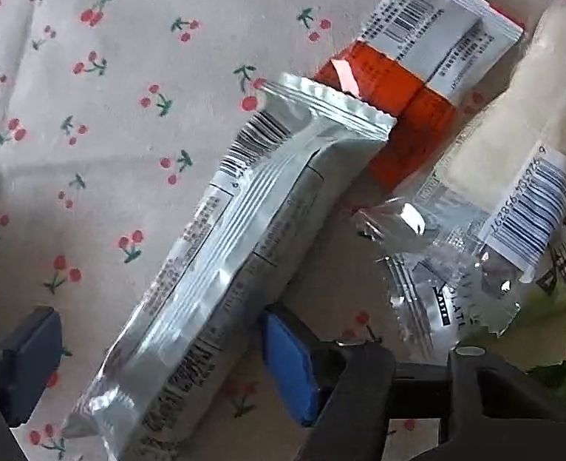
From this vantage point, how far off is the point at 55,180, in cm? Close to 20.7 cm.
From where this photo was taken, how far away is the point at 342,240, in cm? 17.3 cm, roughly.
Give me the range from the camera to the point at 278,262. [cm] Looks like 15.5 cm.
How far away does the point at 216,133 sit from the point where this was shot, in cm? The depth is 19.3 cm.
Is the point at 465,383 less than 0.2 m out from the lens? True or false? true
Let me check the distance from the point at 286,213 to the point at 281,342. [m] 0.041 m or so.
